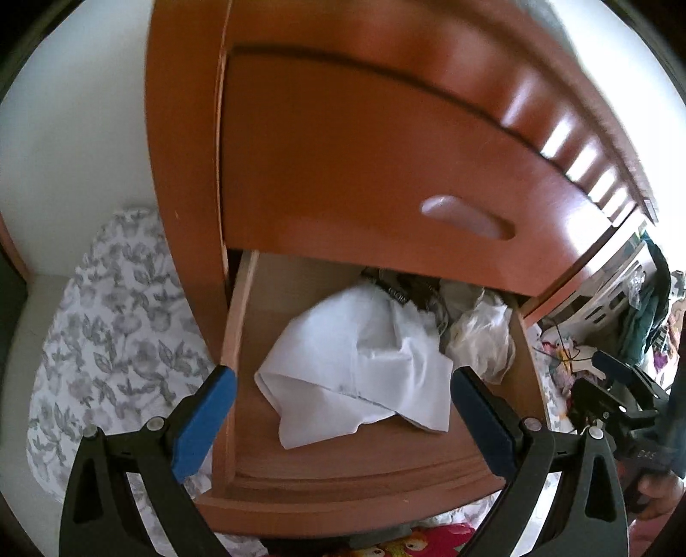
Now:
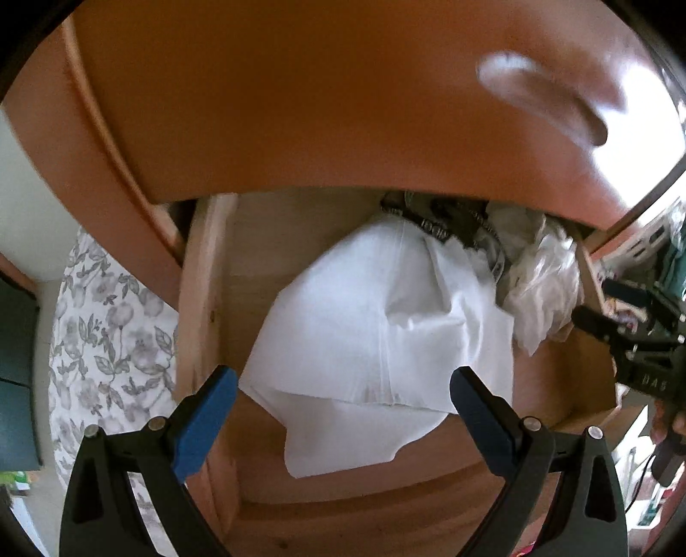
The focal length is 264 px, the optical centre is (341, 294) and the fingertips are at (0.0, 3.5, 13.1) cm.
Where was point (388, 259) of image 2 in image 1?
[362, 311]
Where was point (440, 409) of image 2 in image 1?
[388, 407]
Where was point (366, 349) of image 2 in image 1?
[342, 362]
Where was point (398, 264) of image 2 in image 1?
[368, 315]
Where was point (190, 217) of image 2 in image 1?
[238, 262]
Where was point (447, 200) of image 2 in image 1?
[408, 275]
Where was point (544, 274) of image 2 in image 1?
[476, 330]
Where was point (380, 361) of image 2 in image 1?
[351, 371]
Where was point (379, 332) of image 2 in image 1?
[351, 354]
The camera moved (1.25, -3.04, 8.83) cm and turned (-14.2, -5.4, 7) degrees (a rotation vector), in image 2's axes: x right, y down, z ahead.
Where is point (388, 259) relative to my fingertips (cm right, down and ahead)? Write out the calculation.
Match in image 1: (362, 311)
Lens distortion: small
With the camera's turn undone = (362, 311) rotated by (14.2, 5.4, -7) degrees = (386, 241)
Parallax in y = 241 − 259 = -18 px
Pixels from centre = 241 − 294 = -53 px
Depth = (focal length × move down − pixels from centre × move ahead) ÷ parallax = (264 × (-3.04) − (-53) × 8.83) ÷ (-18) = (-802.56 − (-467.99)) ÷ (-18) = -334.57 ÷ (-18) = 18.6 cm
Right of the camera = (x − centre x) × depth ÷ focal length = (388 − 341) × 18.6 ÷ 264 = 3.3 cm
Down from the camera = (y − centre y) × depth ÷ focal length = (259 − 294) × 18.6 ÷ 264 = -2.5 cm
From the fingertips = (right, down, depth) − fingertips = (3.3, -2.5, 18.6) − (0.0, 3.5, 13.1) = (3.3, -6.0, 5.5) cm
If I closed now, would that point be between the fingertips? no
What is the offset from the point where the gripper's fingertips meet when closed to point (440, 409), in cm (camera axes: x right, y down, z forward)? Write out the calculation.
Match in image 1: (388, 407)
Lens distortion: large, but it has little effect on this depth
With the camera's turn undone = (388, 407) rotated by (14.2, 5.4, -7) degrees = (419, 330)
Parallax in y = 330 − 409 = -79 px
Pixels from centre = 330 − 294 = 36 px
Depth = (focal length × move down − pixels from centre × move ahead) ÷ parallax = (264 × (-3.04) − 36 × 8.83) ÷ (-79) = (-802.56 − 317.88) ÷ (-79) = -1120.44 ÷ (-79) = 14.2 cm
Right of the camera ≈ 6.0 cm
Down from the camera ≈ 7.0 cm
From the fingertips = (right, down, depth) − fingertips = (6.0, 7.0, 14.2) − (0.0, 3.5, 13.1) = (6.0, 3.5, 1.1) cm
If I closed now, would that point be between the fingertips? no
